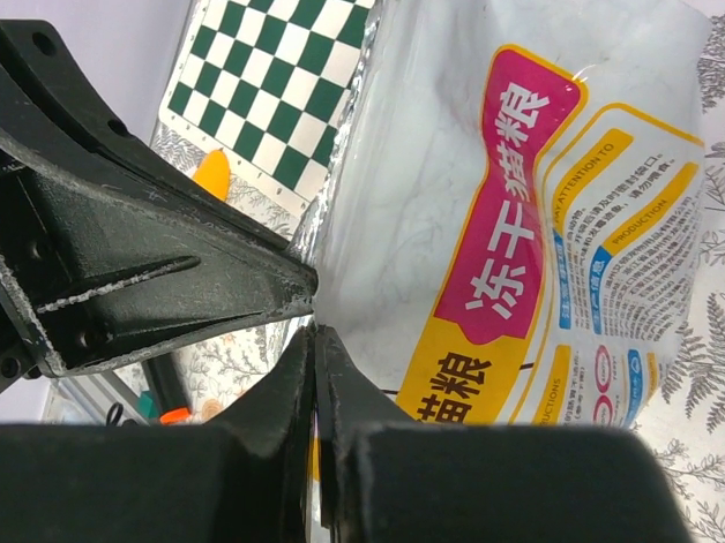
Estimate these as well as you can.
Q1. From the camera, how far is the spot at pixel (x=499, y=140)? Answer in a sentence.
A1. The camera sees the spot at pixel (x=499, y=140) at a depth of 5.9 inches.

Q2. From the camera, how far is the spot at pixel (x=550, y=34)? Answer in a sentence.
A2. The camera sees the spot at pixel (x=550, y=34) at a depth of 5.7 inches.

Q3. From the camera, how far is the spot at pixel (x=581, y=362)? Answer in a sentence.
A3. The camera sees the spot at pixel (x=581, y=362) at a depth of 7.1 inches.

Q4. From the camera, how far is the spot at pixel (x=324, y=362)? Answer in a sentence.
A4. The camera sees the spot at pixel (x=324, y=362) at a depth of 4.3 inches.

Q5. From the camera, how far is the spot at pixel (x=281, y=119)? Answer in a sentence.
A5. The camera sees the spot at pixel (x=281, y=119) at a depth of 20.5 inches.

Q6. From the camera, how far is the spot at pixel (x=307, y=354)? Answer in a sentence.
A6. The camera sees the spot at pixel (x=307, y=354) at a depth of 4.6 inches.

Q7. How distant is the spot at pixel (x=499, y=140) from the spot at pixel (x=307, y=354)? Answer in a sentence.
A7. The estimated distance from the spot at pixel (x=499, y=140) to the spot at pixel (x=307, y=354) is 3.3 inches.

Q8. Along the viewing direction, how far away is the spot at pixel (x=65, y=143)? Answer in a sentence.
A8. The spot at pixel (x=65, y=143) is at a depth of 4.9 inches.

